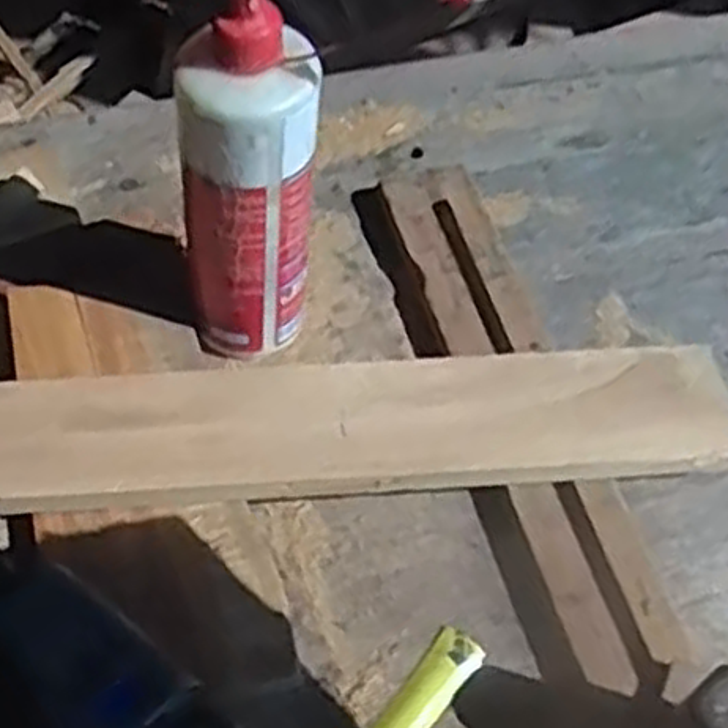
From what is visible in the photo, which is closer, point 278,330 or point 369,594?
point 369,594

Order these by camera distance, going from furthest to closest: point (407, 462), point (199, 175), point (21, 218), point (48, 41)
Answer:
point (48, 41), point (21, 218), point (407, 462), point (199, 175)

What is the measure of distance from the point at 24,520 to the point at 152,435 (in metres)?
0.08

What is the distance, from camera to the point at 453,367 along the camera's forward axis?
569 mm

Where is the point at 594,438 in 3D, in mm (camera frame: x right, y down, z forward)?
(117, 39, 551)

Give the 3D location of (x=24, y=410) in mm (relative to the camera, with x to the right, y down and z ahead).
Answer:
(-173, 23, 526)

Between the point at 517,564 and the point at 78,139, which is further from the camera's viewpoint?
the point at 78,139

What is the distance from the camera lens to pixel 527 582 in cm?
52.4

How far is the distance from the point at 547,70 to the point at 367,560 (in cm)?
39.6

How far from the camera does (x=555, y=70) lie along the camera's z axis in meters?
0.76

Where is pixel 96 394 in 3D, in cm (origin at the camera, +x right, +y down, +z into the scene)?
(-13.7, 1.6, 53.2)

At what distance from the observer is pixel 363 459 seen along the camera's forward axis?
1.785 feet

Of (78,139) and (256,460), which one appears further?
(78,139)

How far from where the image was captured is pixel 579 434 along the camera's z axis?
0.55 metres

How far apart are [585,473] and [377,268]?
0.616 feet

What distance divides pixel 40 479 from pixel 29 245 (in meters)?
0.18

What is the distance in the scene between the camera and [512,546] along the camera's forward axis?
53.3 centimetres

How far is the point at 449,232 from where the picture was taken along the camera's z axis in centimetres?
65.0

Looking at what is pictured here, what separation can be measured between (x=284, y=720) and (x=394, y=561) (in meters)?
0.11

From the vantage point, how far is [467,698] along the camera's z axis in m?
0.50

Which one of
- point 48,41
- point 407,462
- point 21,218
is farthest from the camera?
point 48,41

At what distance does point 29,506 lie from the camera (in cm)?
50.5

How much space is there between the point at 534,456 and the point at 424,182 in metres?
0.21
